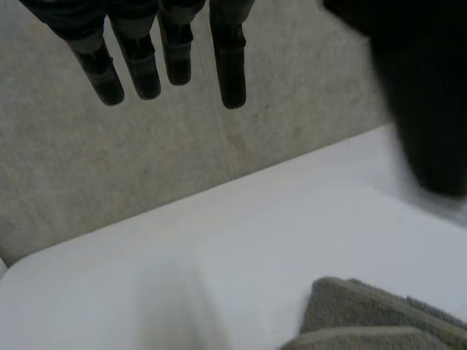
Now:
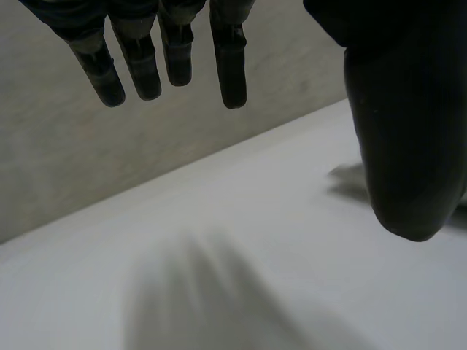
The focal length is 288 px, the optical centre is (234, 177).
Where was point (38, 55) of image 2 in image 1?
[33, 55]
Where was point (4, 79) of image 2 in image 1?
[2, 78]
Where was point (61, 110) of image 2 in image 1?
[57, 108]
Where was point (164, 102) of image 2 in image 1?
[155, 101]
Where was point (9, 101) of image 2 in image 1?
[8, 99]
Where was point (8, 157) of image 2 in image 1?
[11, 150]
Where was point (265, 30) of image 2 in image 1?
[259, 29]
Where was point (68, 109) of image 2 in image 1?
[63, 106]
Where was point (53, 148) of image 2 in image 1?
[51, 142]
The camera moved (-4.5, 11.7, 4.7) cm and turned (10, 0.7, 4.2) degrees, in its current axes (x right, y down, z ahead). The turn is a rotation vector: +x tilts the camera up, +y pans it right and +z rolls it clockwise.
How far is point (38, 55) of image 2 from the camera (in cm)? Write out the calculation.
Match in image 1: (33, 55)
Lens distortion: small
With the camera's turn undone = (33, 55) rotated by (-10, -0.7, -4.2) degrees = (32, 124)
Parallax in y = 124 - 55 = 69 px
Pixels from centre = 124 - 177 = -53 px
Depth = (focal length * move down - pixels from centre * move ahead) / parallax = (288 * 11.7 - (-53) * 4.7) / 69 = (3369.6 - (-249.1)) / 69 = 3618.7 / 69 = 52.4 cm
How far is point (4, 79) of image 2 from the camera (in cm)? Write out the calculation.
Match in image 1: (2, 78)
Lens distortion: small
With the camera's turn undone = (2, 78) rotated by (-10, -0.7, -4.2) degrees = (1, 147)
Parallax in y = 147 - 79 = 68 px
Pixels from centre = 147 - 177 = -30 px
Depth = (focal length * move down - pixels from centre * move ahead) / parallax = (288 * 11.7 - (-30) * 4.7) / 68 = (3369.6 - (-141)) / 68 = 3510.6 / 68 = 51.6 cm
